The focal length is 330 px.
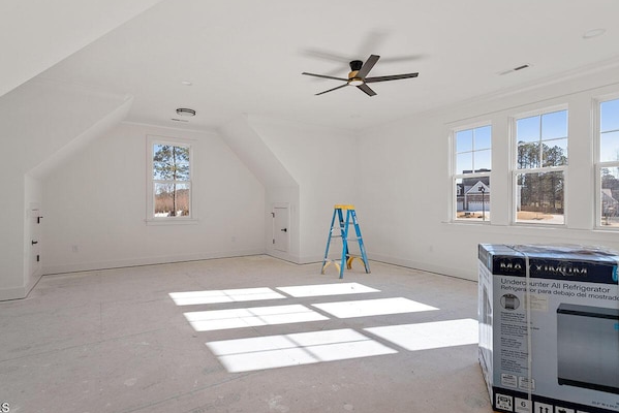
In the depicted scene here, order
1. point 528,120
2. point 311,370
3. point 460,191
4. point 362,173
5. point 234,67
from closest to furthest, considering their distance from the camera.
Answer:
point 311,370, point 234,67, point 528,120, point 460,191, point 362,173

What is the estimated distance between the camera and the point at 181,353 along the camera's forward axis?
8.23 ft

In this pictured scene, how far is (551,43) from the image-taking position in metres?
3.27

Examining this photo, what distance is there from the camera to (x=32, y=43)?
81.4 inches

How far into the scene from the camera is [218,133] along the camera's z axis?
22.8 ft

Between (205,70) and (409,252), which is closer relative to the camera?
(205,70)

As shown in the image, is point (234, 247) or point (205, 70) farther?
point (234, 247)

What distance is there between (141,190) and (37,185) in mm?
1557

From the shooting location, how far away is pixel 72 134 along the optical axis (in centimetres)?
417

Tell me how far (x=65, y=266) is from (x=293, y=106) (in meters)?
4.67

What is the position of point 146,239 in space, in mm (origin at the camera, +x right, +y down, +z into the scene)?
(-3116, 620, 6233)

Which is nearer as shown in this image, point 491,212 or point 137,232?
point 491,212

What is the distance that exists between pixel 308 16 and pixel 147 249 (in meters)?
5.24

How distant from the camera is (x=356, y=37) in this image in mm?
3125

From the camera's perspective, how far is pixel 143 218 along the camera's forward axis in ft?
20.3

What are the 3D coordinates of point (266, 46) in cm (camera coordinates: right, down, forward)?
(-44, -160, 330)

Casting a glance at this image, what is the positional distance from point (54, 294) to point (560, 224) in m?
6.43

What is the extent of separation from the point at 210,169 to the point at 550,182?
5838 mm

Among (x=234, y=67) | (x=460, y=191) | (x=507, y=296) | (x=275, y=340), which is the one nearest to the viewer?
(x=507, y=296)

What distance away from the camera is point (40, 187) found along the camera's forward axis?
17.2 feet

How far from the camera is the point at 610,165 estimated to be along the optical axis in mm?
3779

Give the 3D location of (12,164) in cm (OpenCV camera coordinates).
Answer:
(-351, -50, 385)

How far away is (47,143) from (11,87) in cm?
167
